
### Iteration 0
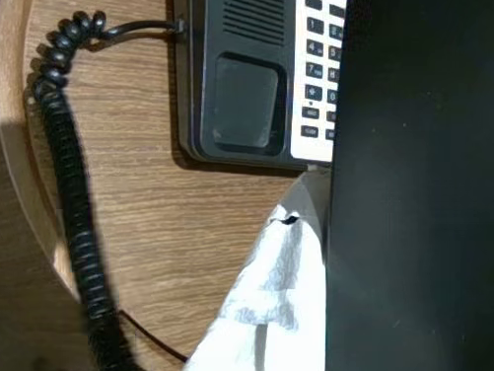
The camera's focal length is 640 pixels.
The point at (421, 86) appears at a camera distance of 0.10m.
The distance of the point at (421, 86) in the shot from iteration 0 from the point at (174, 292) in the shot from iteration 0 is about 0.31m.

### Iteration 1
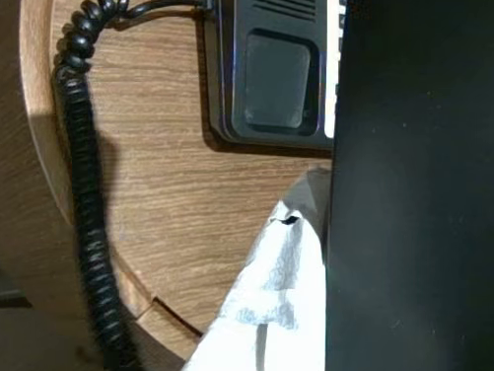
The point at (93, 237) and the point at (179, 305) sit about 0.07m from each other.
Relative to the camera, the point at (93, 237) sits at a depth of 0.33m.
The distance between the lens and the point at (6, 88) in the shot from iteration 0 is 0.35m.
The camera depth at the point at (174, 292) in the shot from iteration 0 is 0.39m.

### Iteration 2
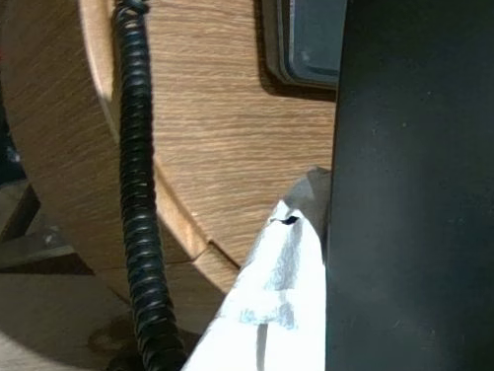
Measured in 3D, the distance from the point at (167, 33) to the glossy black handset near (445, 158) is 0.28m.

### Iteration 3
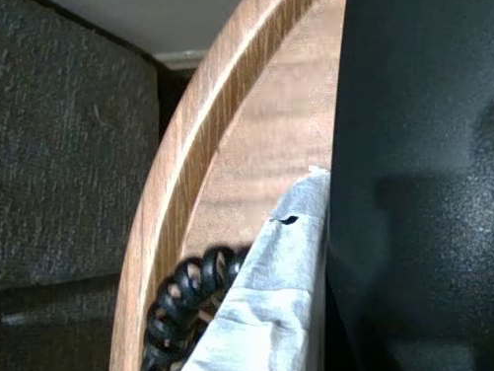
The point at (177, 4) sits 0.66m from the camera.
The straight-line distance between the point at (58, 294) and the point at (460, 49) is 0.62m.
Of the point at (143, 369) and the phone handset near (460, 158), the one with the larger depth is the point at (143, 369).
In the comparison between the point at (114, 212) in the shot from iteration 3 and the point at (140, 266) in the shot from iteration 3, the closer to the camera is the point at (140, 266) in the shot from iteration 3.

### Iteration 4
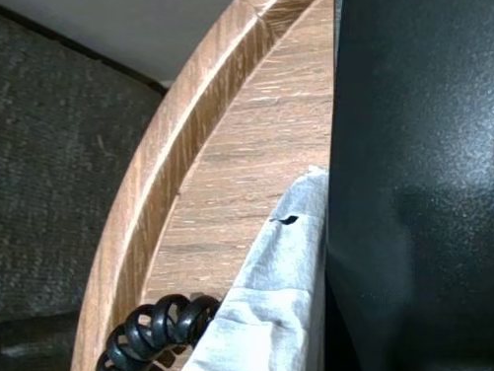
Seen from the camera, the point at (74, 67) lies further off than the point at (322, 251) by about 0.54m.
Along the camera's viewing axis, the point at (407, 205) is 0.10m out.

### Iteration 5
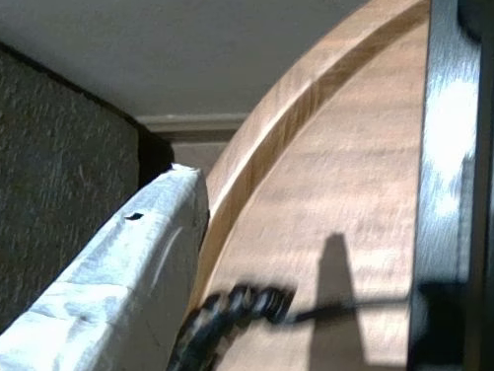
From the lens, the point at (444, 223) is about 0.17m away.
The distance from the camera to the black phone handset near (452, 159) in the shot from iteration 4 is 0.10m.
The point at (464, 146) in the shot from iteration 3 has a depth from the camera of 0.08m.
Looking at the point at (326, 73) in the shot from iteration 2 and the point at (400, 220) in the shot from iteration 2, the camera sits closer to the point at (400, 220) in the shot from iteration 2.
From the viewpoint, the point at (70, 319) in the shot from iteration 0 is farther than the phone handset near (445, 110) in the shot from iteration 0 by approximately 0.26m.
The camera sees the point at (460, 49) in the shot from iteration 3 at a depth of 0.08m.
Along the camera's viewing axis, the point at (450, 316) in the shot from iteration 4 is 0.10m out.
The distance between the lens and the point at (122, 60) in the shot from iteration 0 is 0.40m.
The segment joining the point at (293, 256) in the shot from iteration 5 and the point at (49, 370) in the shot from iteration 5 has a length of 0.15m.
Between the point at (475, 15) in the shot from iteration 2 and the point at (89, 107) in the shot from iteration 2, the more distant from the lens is the point at (89, 107) in the shot from iteration 2.
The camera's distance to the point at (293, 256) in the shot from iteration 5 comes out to 0.23m.
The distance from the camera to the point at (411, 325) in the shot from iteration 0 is 0.10m.
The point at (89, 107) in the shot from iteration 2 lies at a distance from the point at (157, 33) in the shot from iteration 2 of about 0.05m.
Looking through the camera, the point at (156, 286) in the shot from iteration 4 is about 0.21m away.
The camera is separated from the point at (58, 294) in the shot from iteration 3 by 0.65m.
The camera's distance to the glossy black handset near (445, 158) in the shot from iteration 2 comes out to 0.10m.
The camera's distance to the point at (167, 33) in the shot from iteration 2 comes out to 0.36m.
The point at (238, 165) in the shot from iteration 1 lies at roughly 0.40m from the camera.
